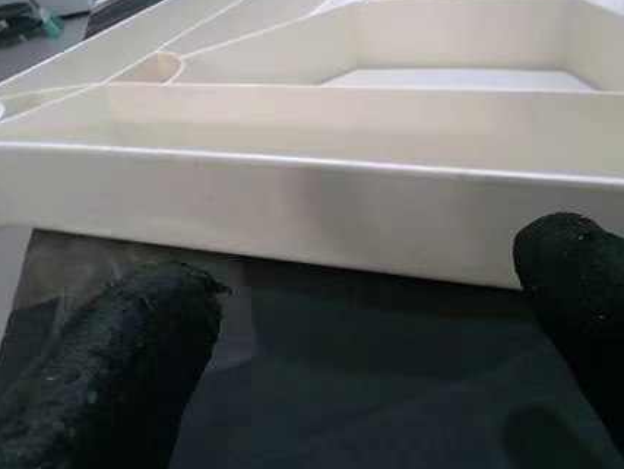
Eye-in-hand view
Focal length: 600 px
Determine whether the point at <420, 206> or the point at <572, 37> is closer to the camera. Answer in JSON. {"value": "point at <420, 206>"}
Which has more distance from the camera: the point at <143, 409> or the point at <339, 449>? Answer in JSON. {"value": "point at <339, 449>"}
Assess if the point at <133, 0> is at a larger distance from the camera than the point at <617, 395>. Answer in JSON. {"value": true}
